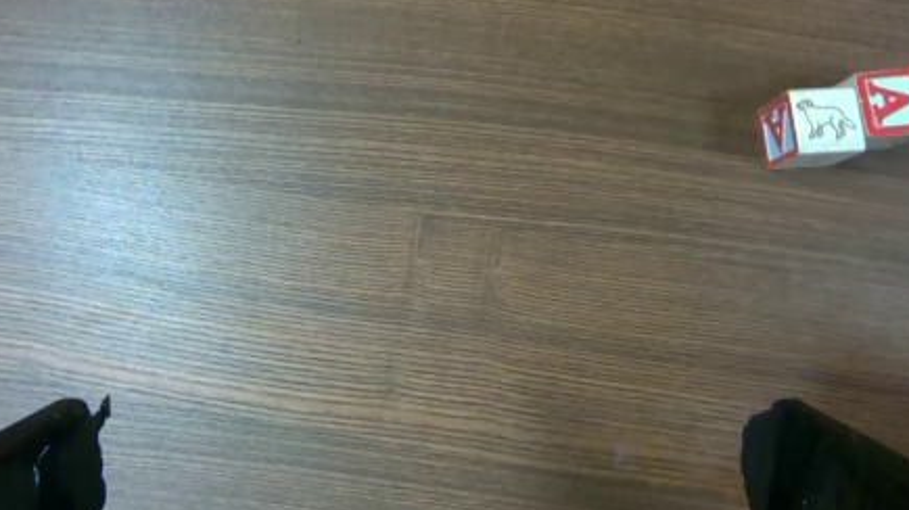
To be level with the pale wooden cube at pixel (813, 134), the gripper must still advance 20.1 cm.
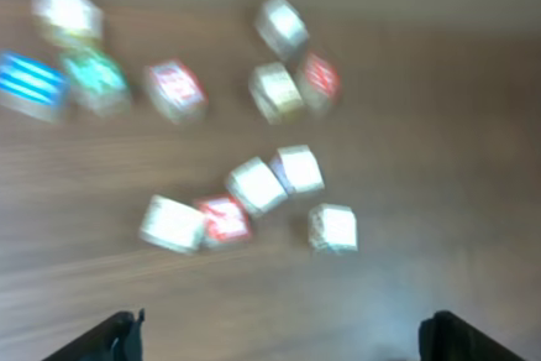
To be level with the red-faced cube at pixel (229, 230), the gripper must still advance 19.8 cm.
